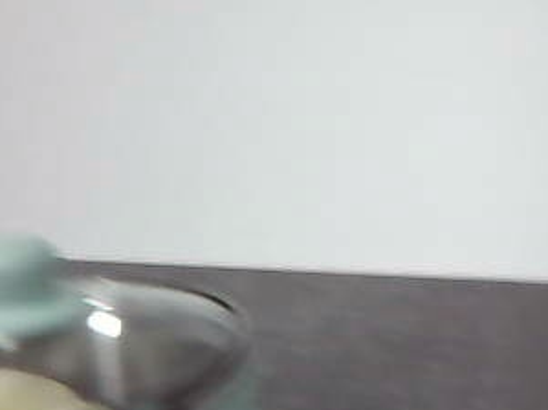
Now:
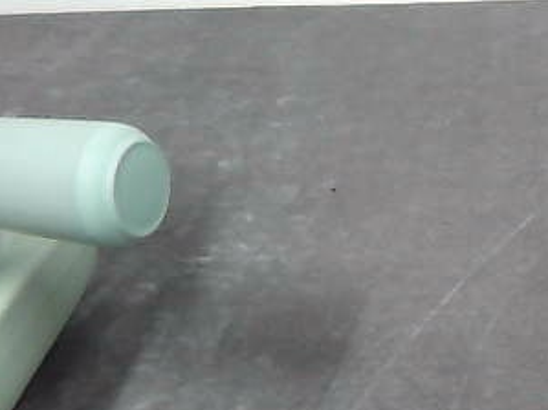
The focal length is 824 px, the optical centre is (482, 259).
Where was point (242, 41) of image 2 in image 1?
[458, 314]
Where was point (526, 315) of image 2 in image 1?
out of view
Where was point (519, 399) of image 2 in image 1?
out of view
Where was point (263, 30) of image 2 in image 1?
[475, 303]
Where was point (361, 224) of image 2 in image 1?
out of view
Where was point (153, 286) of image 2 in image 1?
out of view
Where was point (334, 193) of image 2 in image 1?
out of view
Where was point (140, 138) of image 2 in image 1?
out of view
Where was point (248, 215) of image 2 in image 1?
out of view
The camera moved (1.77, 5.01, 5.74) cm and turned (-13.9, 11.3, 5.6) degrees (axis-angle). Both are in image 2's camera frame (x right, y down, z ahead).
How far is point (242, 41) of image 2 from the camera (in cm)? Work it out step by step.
Same point in image 1: (458, 314)
Lens distortion: small
With the camera's turn undone = (458, 314) rotated by (13.9, -11.3, -5.6) degrees = (286, 121)
Shift in y = 121 - 41 = 80 px
Pixels from centre = 121 - 259 = -138 px
Depth = (focal length * move down - pixels from centre * move ahead) / shift = (824 * 5.01 - (-138) * 5.74) / 80 = (4128.24 - (-792.12)) / 80 = 4920.36 / 80 = 61.5 cm
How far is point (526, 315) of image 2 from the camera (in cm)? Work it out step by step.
Same point in image 1: out of view, so can't triangulate
Estimated depth ≈ 33.9 cm
